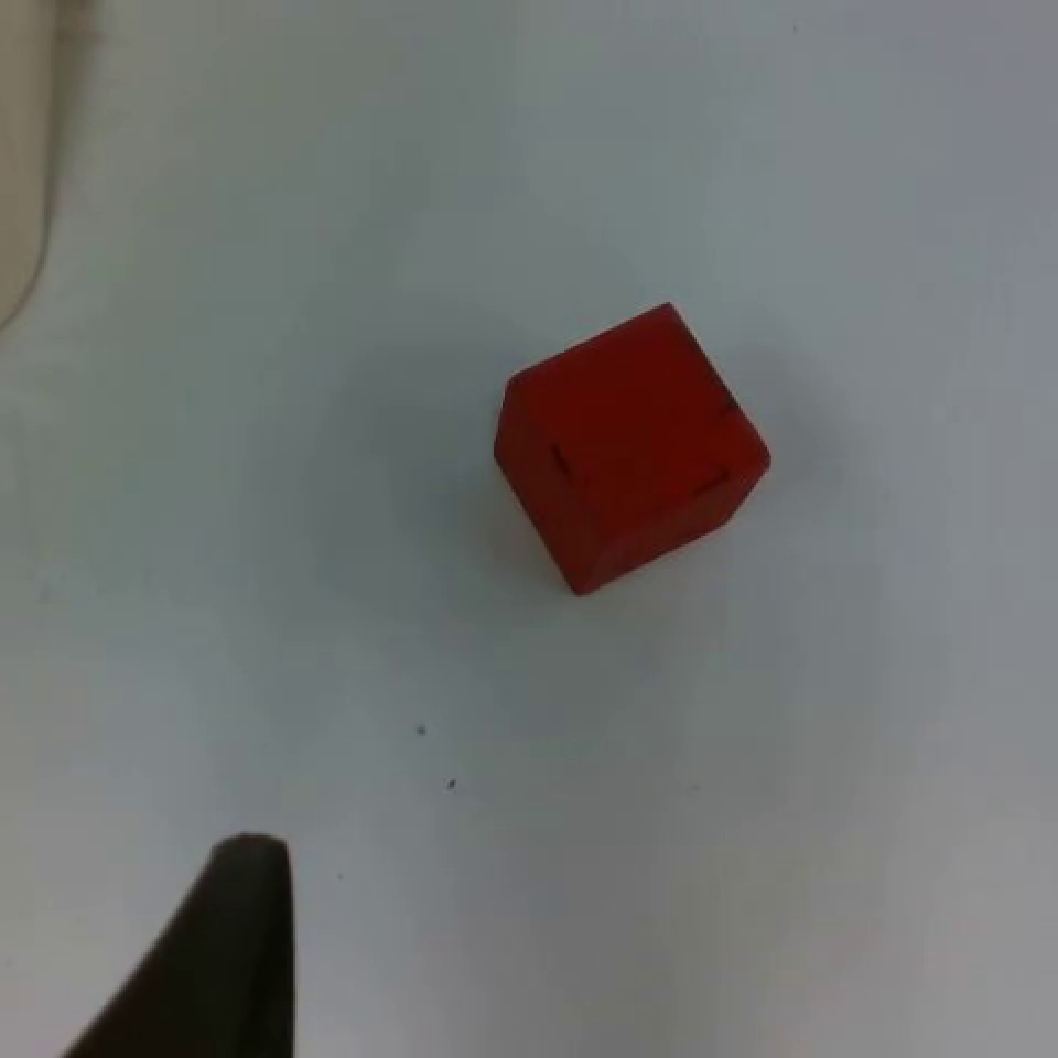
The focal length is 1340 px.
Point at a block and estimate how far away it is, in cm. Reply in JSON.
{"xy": [631, 448], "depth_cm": 33.7}
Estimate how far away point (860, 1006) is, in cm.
34.6
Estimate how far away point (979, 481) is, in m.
0.391
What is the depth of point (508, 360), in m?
0.404
